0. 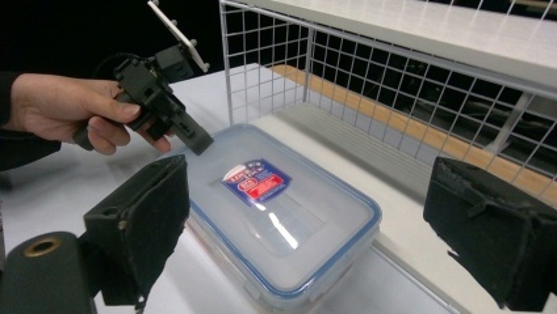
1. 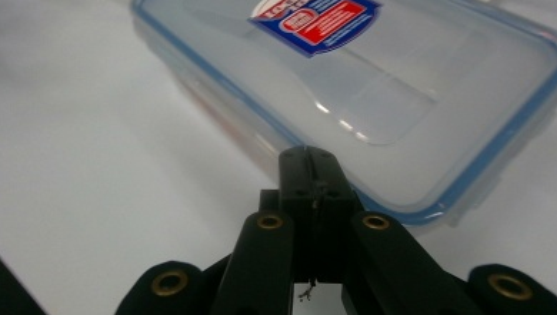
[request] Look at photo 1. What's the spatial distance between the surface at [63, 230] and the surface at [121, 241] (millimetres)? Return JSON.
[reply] {"value_mm": 38}
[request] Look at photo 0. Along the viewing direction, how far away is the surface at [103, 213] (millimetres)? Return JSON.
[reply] {"value_mm": 63}
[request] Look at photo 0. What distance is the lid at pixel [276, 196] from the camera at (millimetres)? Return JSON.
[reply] {"value_mm": 243}
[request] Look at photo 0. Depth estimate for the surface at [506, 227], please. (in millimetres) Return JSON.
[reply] {"value_mm": 61}
